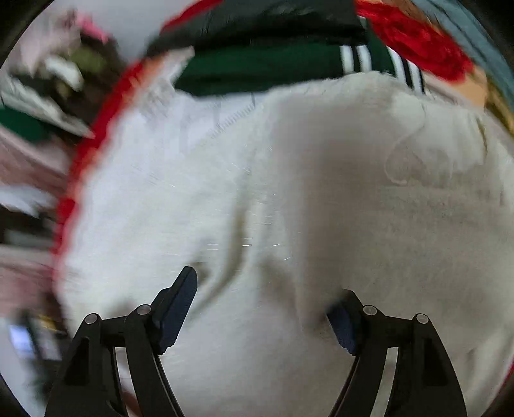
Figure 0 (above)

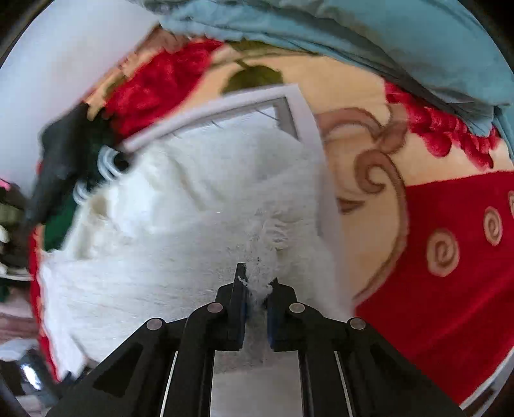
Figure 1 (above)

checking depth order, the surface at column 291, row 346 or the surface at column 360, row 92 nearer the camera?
the surface at column 291, row 346

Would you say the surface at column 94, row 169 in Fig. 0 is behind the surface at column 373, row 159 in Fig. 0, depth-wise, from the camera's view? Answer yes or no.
yes

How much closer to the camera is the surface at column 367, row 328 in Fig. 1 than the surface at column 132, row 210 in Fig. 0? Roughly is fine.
7 inches

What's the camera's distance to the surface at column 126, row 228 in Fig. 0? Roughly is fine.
9 inches

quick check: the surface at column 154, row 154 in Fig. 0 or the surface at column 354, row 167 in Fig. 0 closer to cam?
the surface at column 354, row 167 in Fig. 0

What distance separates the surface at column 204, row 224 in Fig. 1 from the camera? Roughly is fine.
7 inches

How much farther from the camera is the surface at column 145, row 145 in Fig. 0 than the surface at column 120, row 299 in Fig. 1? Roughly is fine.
4 inches

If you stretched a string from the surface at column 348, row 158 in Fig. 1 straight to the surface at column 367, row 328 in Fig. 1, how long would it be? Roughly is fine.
7 inches

